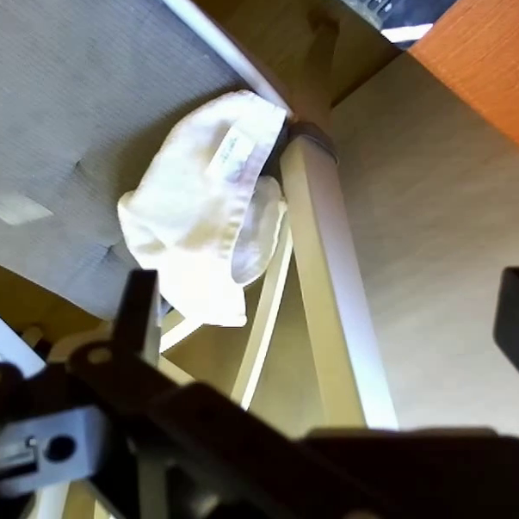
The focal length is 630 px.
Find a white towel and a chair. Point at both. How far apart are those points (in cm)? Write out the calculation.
White towel: pixel (197, 200), depth ~ 60.6 cm
Chair: pixel (37, 79), depth ~ 63.4 cm
Offset across the image ~ 20.3 cm
Depth offset = 63.4 - 60.6 = 2.8 cm
Straight-line distance = sqrt(offset across the image**2 + depth offset**2) = sqrt(20.3**2 + 2.8**2) = 20.5 cm
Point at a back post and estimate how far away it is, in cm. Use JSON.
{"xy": [335, 269], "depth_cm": 49.7}
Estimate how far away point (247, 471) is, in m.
0.081
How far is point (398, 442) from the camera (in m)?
0.095
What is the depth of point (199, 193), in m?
0.605
